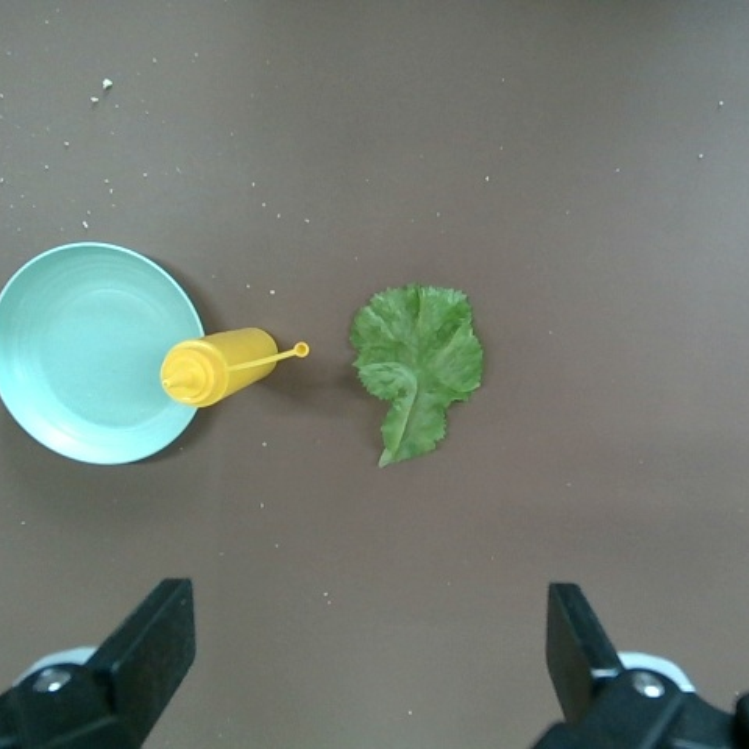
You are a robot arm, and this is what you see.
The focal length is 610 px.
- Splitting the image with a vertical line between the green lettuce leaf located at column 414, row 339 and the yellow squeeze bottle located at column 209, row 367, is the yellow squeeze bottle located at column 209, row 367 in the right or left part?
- left
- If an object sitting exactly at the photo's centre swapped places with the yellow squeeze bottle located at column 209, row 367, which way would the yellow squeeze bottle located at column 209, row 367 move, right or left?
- right
